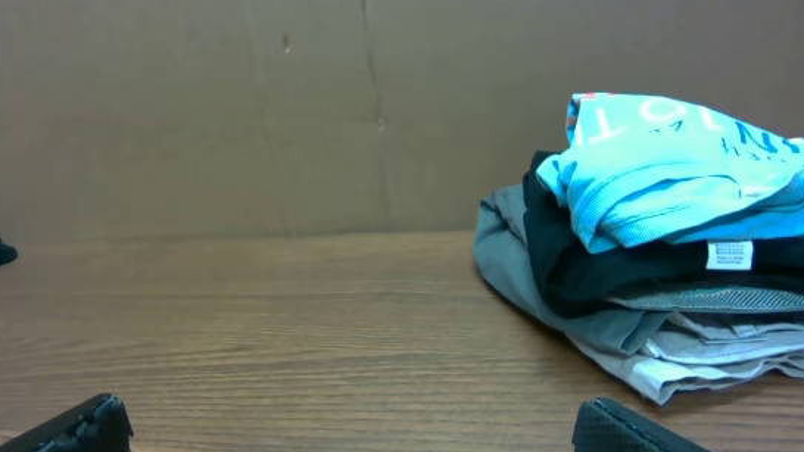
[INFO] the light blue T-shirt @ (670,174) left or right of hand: Right
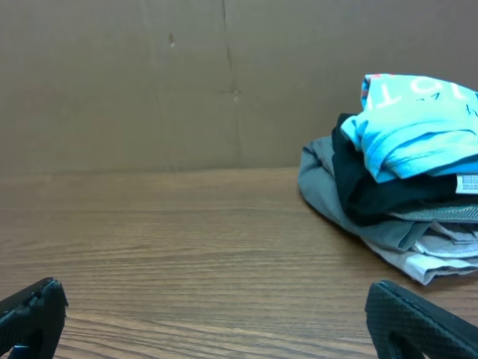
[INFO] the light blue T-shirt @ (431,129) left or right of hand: Right
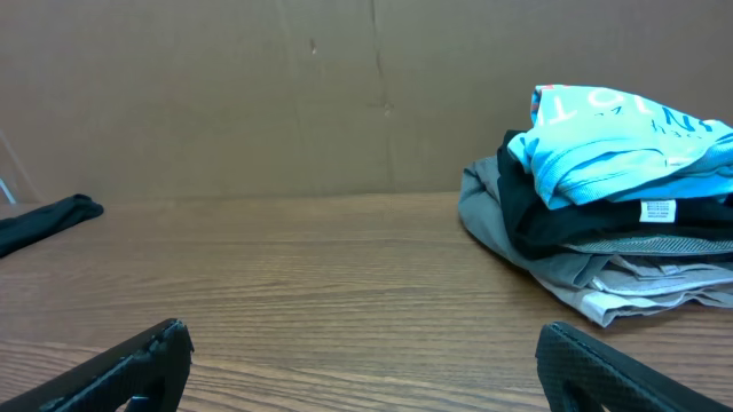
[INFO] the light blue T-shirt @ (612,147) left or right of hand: Right
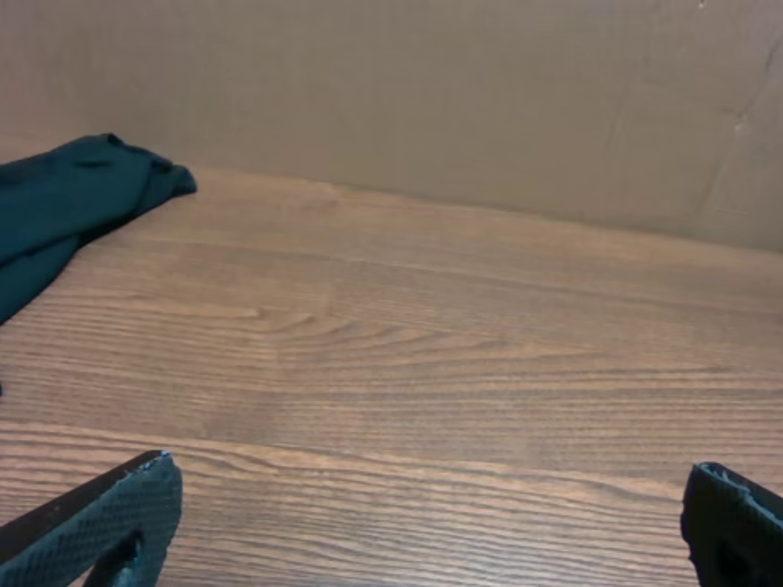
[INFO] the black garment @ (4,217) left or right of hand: Left
